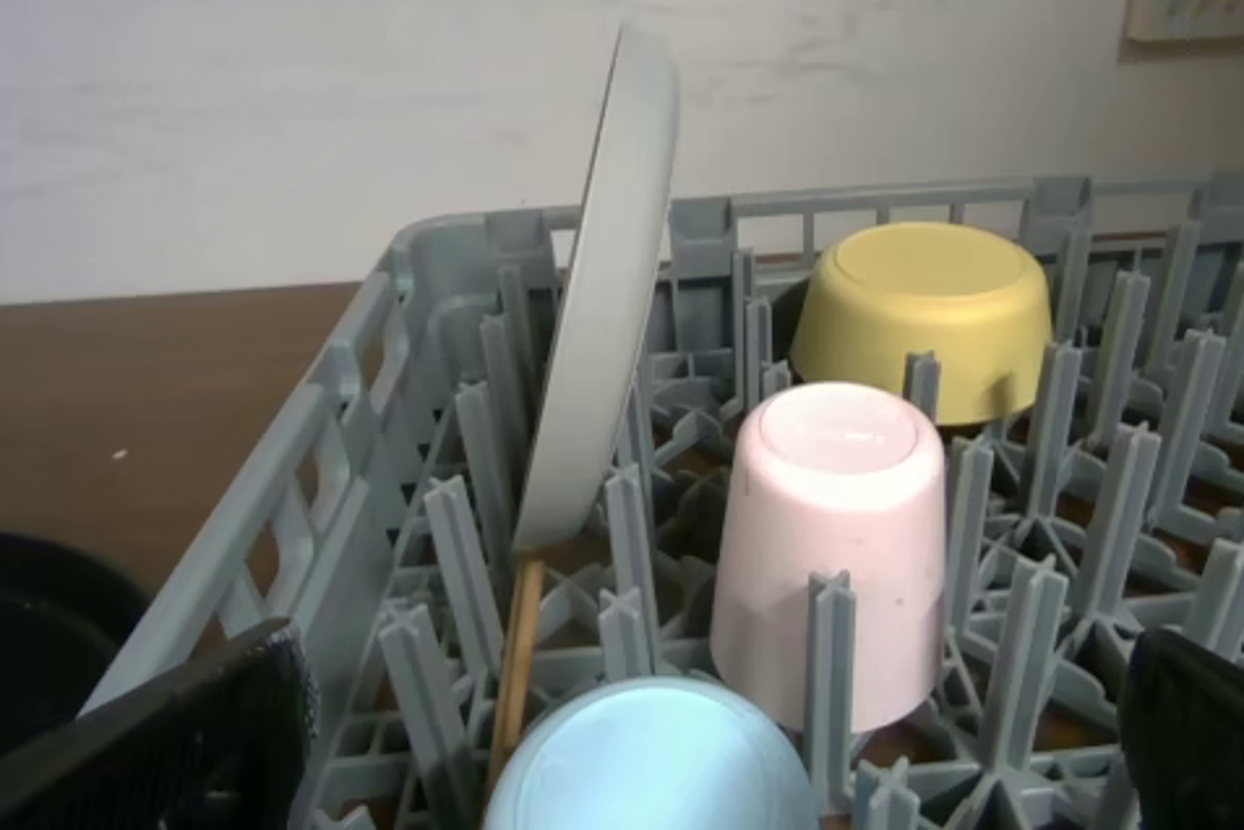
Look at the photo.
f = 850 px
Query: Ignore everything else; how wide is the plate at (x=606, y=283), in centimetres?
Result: 2.3 cm
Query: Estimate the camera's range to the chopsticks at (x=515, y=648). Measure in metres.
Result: 0.288 m
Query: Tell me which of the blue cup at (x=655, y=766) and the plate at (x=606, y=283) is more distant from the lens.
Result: the plate
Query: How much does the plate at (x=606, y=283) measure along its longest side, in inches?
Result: 6.1 in
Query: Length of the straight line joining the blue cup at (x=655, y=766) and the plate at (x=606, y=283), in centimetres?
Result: 12.1 cm
